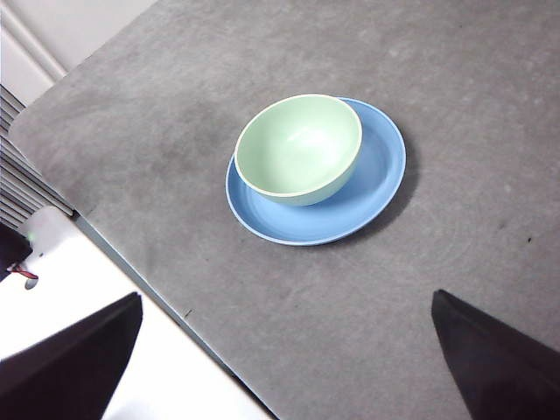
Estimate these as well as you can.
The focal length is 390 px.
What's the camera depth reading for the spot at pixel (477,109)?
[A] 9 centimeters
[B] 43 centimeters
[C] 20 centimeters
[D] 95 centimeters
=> [B]
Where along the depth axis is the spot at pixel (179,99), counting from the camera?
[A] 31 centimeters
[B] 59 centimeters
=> [B]
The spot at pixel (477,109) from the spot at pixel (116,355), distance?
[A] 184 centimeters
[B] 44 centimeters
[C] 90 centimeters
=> [B]
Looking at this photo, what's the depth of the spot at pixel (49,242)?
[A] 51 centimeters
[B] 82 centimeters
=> [A]
